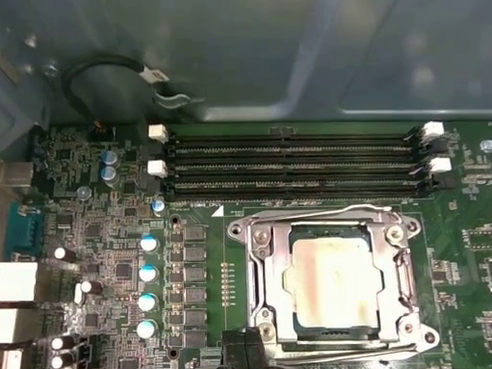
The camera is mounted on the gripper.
| the silver cpu cover width (centimeters) | 8.3 |
| the silver cpu cover z-depth (centimeters) | 18.5 |
